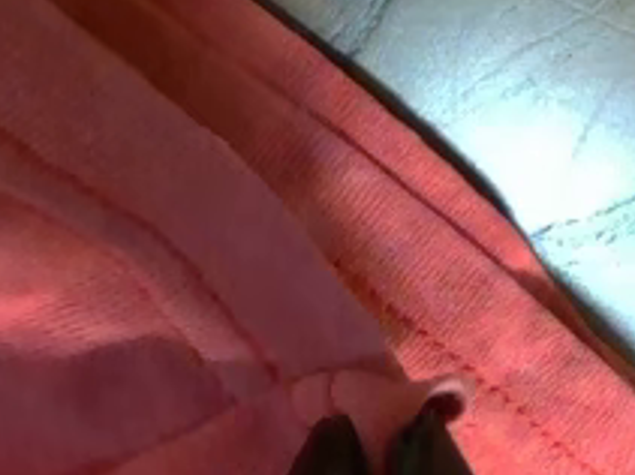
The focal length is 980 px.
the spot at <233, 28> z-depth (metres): 0.106
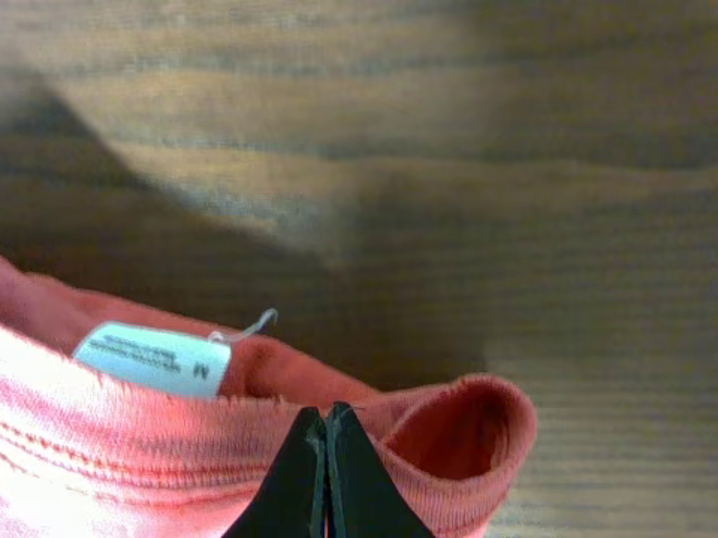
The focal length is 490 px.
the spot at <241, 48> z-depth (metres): 0.148
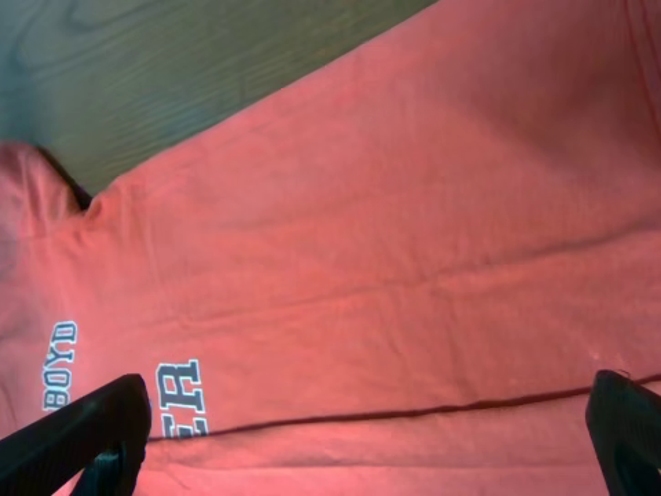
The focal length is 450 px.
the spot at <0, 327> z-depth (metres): 0.506
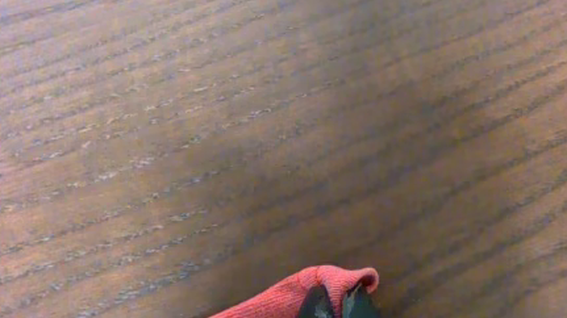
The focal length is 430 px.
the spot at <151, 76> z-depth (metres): 0.125
